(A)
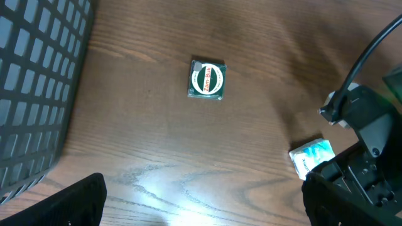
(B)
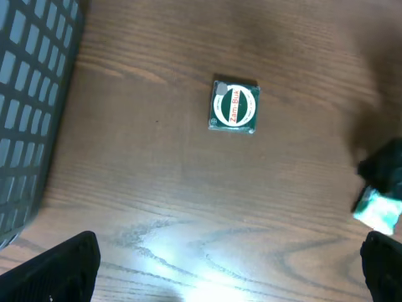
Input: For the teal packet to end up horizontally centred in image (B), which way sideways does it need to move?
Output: left
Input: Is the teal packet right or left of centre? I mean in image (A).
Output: right
